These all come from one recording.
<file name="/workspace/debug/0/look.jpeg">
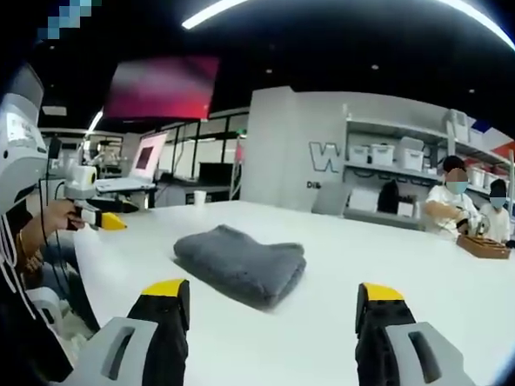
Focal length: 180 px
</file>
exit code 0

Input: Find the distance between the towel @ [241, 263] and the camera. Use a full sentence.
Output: The camera is separated from the towel @ [241, 263] by 31 centimeters.
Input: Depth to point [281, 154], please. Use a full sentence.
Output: Relative to the camera, point [281, 154] sits at a depth of 293 centimeters.
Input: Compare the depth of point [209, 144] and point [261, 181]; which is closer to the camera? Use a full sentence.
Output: Measured from the camera, the closer of point [209, 144] and point [261, 181] is point [261, 181].
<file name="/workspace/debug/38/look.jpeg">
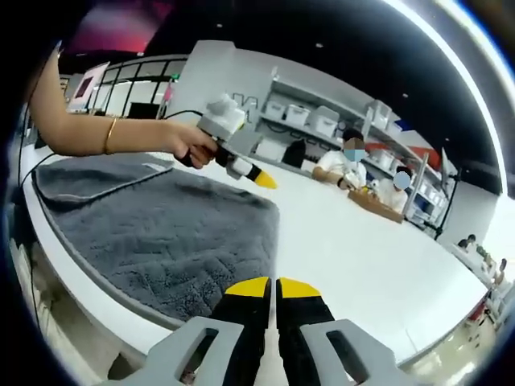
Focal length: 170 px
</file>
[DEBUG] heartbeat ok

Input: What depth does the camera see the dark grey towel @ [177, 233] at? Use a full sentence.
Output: Looking through the camera, the dark grey towel @ [177, 233] is about 16 centimeters away.
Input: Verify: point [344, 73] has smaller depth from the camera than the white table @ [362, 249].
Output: no
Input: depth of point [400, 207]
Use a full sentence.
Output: In this image, the depth of point [400, 207] is roughly 159 centimeters.
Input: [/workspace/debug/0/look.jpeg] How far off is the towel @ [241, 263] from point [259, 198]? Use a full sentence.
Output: The Euclidean distance from point [259, 198] to the towel @ [241, 263] measures 277 centimeters.
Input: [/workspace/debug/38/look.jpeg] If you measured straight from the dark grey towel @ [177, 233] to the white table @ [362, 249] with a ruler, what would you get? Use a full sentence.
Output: The direct distance between the dark grey towel @ [177, 233] and the white table @ [362, 249] works out to 32 centimeters.
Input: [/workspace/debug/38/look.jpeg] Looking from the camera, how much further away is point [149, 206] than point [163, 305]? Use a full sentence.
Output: The difference in camera distance, point [149, 206] minus point [163, 305], is 10 centimeters.
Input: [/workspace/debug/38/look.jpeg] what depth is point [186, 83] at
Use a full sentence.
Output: The depth of point [186, 83] is 219 centimeters.
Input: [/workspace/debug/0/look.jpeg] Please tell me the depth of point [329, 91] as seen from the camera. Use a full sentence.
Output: In camera coordinates, point [329, 91] has a depth of 267 centimeters.
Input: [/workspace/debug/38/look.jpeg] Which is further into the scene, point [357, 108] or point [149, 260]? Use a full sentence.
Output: Of point [357, 108] and point [149, 260], the more remote from the camera is point [357, 108].
